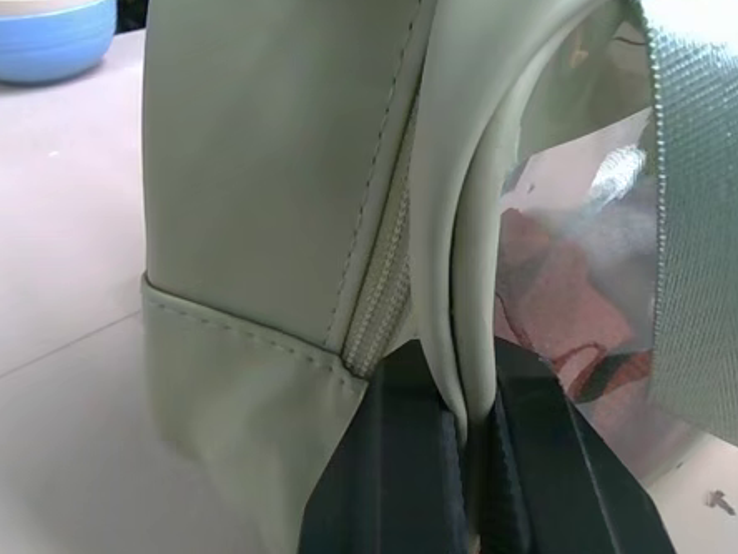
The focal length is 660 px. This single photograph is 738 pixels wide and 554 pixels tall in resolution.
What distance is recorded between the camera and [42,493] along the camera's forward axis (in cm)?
19.6

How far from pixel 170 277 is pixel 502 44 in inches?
3.48

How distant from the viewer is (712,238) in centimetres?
8.9

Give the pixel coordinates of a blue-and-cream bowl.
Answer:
(12, 12)

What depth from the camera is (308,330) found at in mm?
120

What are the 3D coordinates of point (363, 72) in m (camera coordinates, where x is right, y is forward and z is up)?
(-0.001, 0.097, 0.030)

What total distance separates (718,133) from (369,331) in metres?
0.058

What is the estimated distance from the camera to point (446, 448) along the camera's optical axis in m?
0.065

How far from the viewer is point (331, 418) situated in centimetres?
12.0

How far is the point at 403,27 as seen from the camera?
9.0cm

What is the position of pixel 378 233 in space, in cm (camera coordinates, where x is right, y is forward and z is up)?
(0.1, 10.2, 0.7)

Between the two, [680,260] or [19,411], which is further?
[19,411]

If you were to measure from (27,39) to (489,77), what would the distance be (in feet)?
1.613

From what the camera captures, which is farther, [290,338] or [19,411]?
[19,411]

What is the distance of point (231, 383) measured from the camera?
0.455 feet

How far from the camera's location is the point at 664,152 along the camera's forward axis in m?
0.083

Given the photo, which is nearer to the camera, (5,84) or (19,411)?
(19,411)
